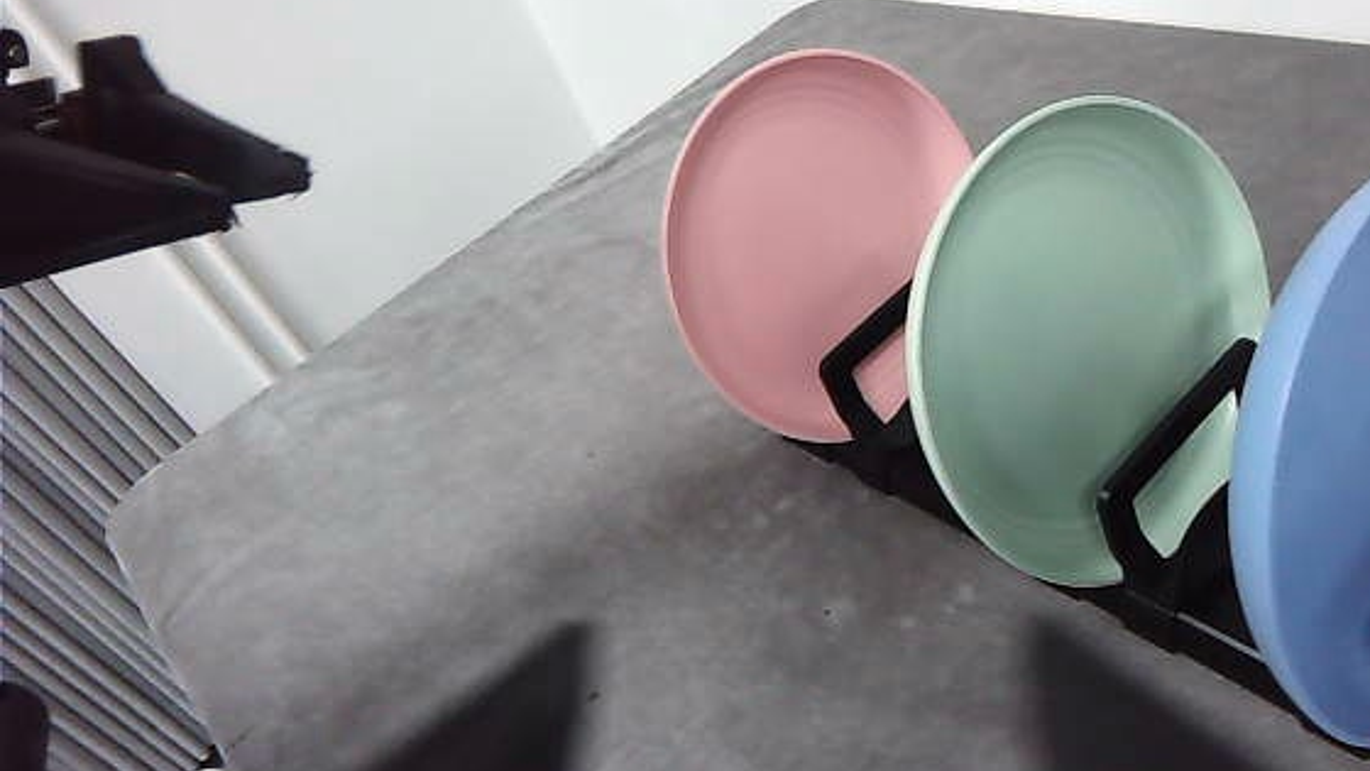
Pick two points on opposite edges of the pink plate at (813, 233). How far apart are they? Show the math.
Real span ~ 19.4 cm
Opposite edges: (761, 423), (847, 54)
Span in the image = sqrt((847 - 761)**2 + (423 - 54)**2) = 379 px
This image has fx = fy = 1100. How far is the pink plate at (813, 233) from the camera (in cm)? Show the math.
Distance from the camera = focal length * real span / span in the image = 1100 * 19.4 / 379 = 56.3 cm
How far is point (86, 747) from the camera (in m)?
1.518
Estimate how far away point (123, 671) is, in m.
1.526
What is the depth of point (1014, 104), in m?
0.815
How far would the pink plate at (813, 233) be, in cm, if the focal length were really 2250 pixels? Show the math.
Distance from the camera = focal length * real span / span in the image = 2250 * 19.4 / 379 = 115.2 cm
